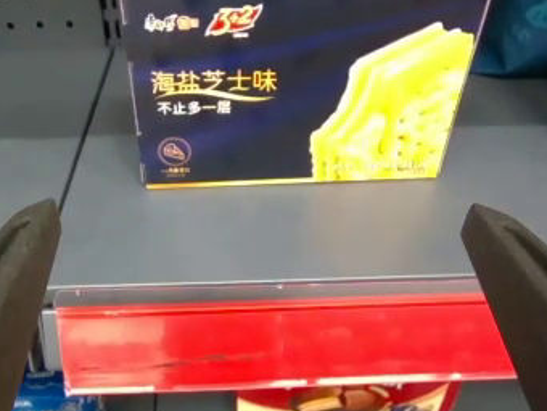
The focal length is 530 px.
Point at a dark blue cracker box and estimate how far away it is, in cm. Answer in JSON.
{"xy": [300, 57], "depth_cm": 24.9}
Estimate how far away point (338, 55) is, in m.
0.249
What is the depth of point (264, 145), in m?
0.278
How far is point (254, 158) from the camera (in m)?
0.282
